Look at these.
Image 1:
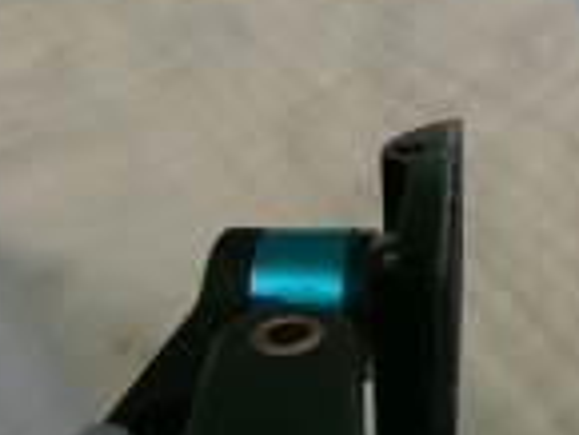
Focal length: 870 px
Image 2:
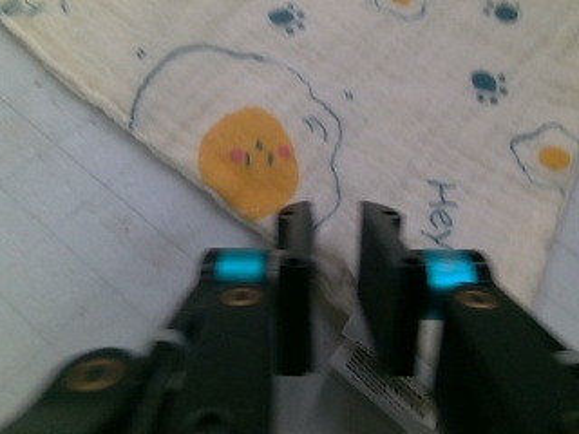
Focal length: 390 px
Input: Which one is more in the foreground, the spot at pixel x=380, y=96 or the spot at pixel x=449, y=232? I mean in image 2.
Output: spot at pixel x=449, y=232
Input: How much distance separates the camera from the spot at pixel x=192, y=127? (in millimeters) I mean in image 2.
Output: 134
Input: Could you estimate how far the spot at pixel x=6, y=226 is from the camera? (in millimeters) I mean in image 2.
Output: 114
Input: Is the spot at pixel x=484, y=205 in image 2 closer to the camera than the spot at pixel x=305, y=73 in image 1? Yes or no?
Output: yes
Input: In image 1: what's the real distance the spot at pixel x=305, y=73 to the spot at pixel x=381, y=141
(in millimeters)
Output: 31
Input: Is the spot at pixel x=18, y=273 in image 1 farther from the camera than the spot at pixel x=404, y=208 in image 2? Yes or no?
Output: yes
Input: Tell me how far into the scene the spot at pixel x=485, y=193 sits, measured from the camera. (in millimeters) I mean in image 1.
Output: 187
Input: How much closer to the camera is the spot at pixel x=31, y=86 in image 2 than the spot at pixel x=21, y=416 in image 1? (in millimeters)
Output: 37
